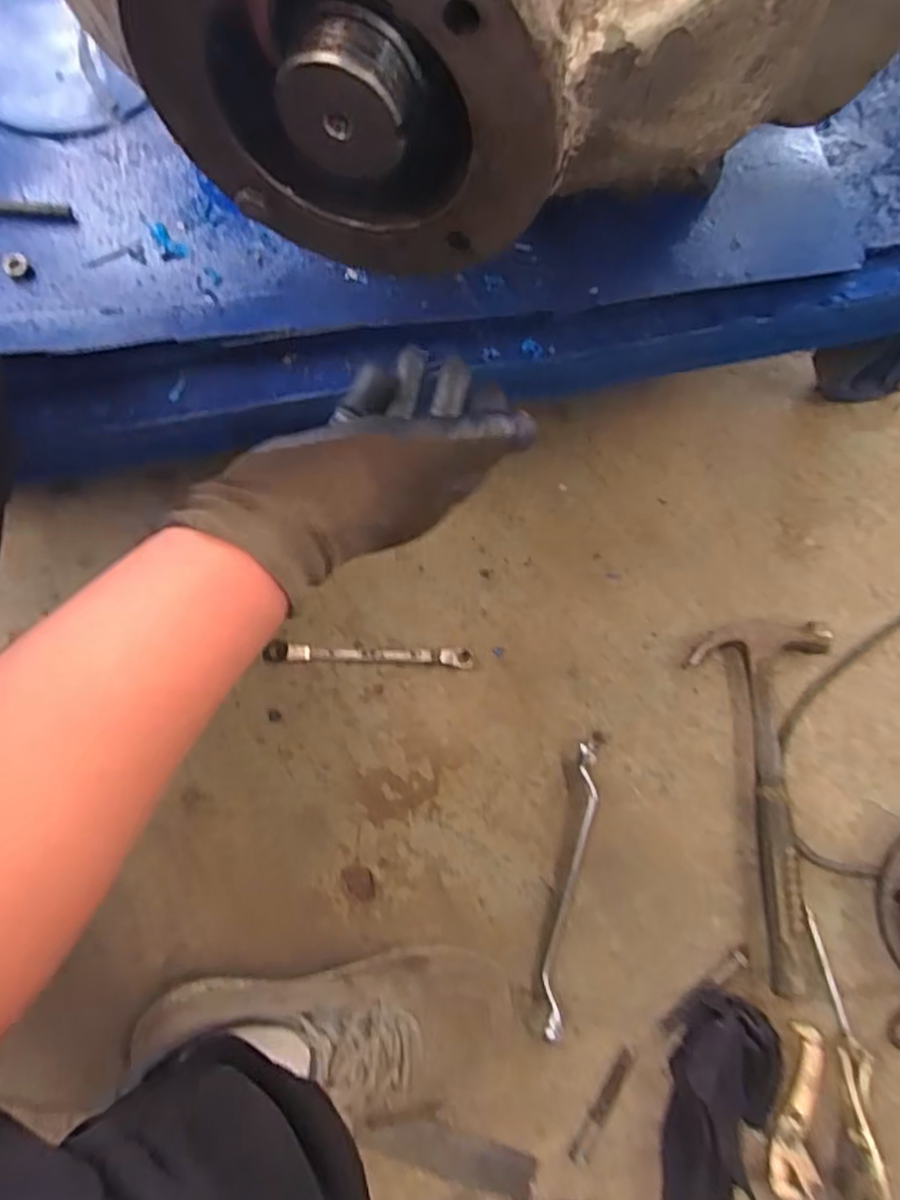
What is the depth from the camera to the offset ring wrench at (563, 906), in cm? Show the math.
Opposite edges: (593, 733), (544, 1039)
Actual size across the line of sight: about 27.3 cm
Apparent size = sqrt((593 - 544)^2 + (1039 - 733)^2) = 310 px
Focal length: about 710 px
Depth = focal length * actual size / apparent size = 710 * 27.3 / 310 = 62.5 cm
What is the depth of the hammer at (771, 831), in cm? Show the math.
Opposite edges: (807, 622), (778, 997)
Actual size across the line of sight: about 33.7 cm
Apparent size = sqrt((807 - 778)^2 + (997 - 622)^2) = 376 px
Depth = focal length * actual size / apparent size = 710 * 33.7 / 376 = 63.6 cm
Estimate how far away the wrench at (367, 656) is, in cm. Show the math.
Opposite edges: (262, 651), (473, 658)
Actual size across the line of sight: about 20.1 cm
Apparent size = sqrt((473 - 262)^2 + (658 - 651)^2) = 211 px
Depth = focal length * actual size / apparent size = 710 * 20.1 / 211 = 67.6 cm
